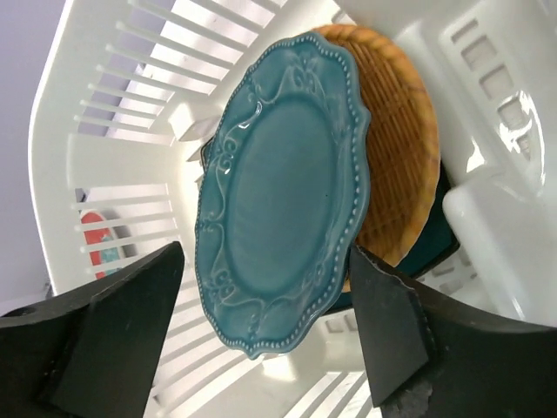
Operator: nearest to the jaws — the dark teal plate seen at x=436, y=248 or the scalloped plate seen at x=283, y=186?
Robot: The scalloped plate
